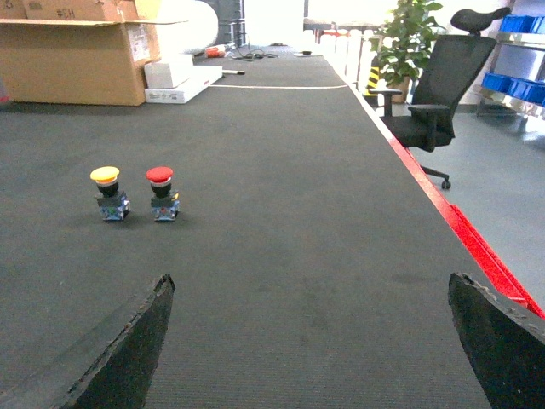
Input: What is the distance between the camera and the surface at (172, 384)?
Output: about 0.305 metres
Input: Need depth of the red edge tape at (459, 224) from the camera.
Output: about 0.545 metres
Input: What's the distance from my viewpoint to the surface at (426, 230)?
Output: about 0.524 metres
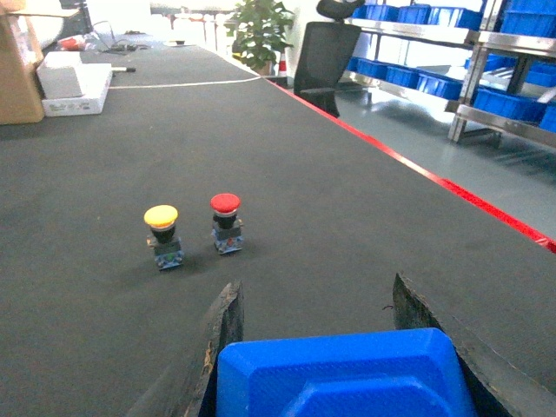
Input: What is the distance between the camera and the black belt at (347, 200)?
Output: about 0.640 metres
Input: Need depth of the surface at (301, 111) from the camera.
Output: about 1.094 metres
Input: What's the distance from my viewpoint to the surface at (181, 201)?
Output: about 0.612 metres
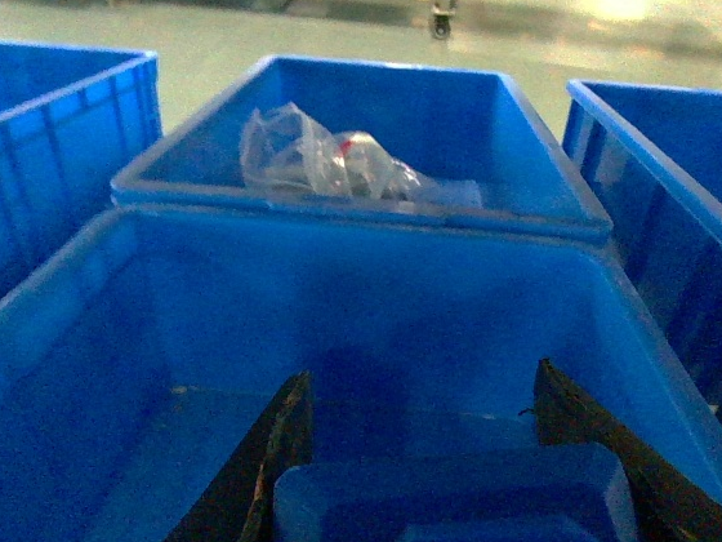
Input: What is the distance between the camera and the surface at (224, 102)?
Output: about 0.557 metres
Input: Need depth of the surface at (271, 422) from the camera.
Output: about 0.080 metres
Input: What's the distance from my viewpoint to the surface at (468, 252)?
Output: about 0.335 metres
